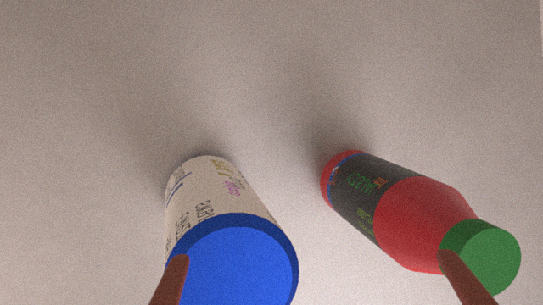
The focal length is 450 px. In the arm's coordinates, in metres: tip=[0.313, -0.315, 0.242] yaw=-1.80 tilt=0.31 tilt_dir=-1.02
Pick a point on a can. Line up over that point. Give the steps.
Can: pixel (226, 238)
Spot straight below the gripper: (226, 147)
Error right in the picture: about -0.018 m
Error up in the picture: about -0.011 m
Picture right, in the arm's axes = (cos(yaw), sin(yaw)) = (cos(-1.80), sin(-1.80)) = (-0.227, -0.974)
Picture up, in the arm's axes = (-sin(yaw), cos(yaw)) = (0.974, -0.227)
Move = error right * picture right + error up * picture up = -0.018 * (-0.227, -0.974) + (-0.011) * (0.974, -0.227) = (-0.007, 0.020) m
Goal = tip + move = (0.313, -0.315) + (-0.007, 0.020) = (0.306, -0.295) m
Length of the move = sqrt((-0.007)^2 + 0.020^2) = 0.021 m
Lined up to begin with (within 0.02 m)? 0.021 >= 0.02, so no
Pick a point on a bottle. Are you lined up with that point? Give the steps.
Bottle: pixel (417, 219)
Spot straight below the gripper: (226, 147)
Error right in the picture: about 0.072 m
Error up in the picture: about -0.020 m
Picture right, in the arm's axes = (cos(yaw), sin(yaw)) = (cos(-1.80), sin(-1.80)) = (-0.227, -0.974)
Picture up, in the arm's axes = (-sin(yaw), cos(yaw)) = (0.974, -0.227)
Move = error right * picture right + error up * picture up = 0.072 * (-0.227, -0.974) + (-0.020) * (0.974, -0.227) = (-0.036, -0.066) m
Goal = tip + move = (0.313, -0.315) + (-0.036, -0.066) = (0.277, -0.381) m
Length of the move = sqrt((-0.036)^2 + (-0.066)^2) = 0.075 m
Lined up (within 0.02 m)? 0.075 >= 0.02, so no
